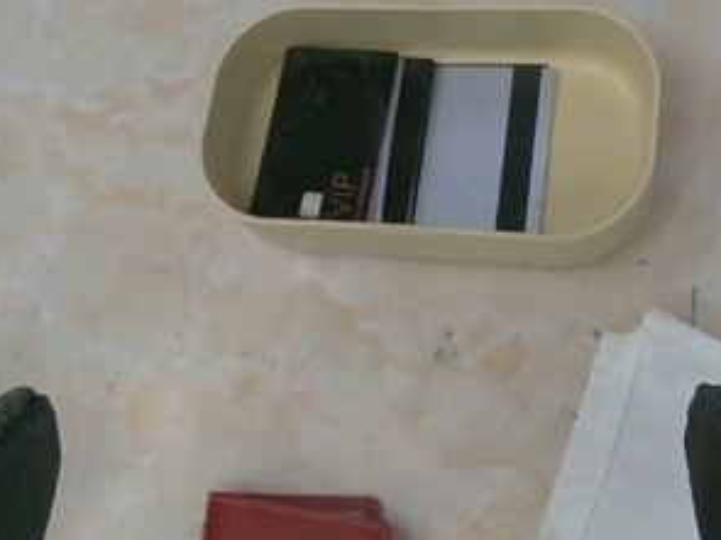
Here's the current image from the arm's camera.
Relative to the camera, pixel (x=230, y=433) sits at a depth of 0.45 meters.
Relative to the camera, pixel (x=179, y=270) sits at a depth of 0.48 meters.
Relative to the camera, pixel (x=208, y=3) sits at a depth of 0.52 meters.
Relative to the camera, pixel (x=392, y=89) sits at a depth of 0.46 meters.
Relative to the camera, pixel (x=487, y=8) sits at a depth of 0.44 meters.
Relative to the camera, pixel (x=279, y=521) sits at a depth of 0.42 meters.
